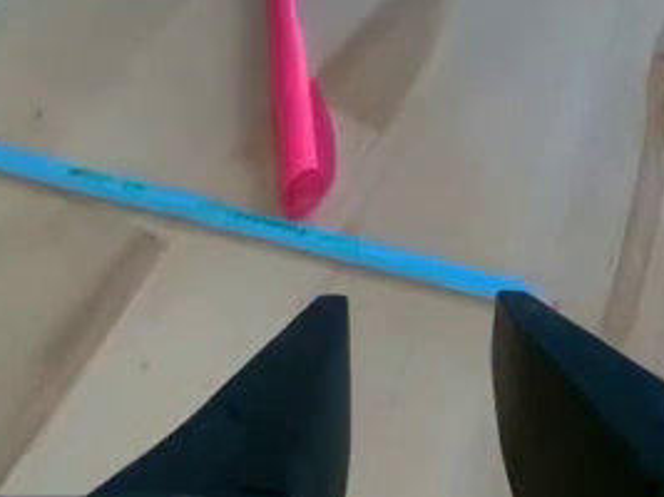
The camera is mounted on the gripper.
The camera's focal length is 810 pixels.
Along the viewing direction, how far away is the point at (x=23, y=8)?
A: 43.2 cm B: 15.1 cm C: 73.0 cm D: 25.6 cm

D

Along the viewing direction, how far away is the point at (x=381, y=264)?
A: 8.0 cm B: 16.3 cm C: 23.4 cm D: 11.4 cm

C

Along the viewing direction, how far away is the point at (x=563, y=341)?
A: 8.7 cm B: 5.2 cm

A

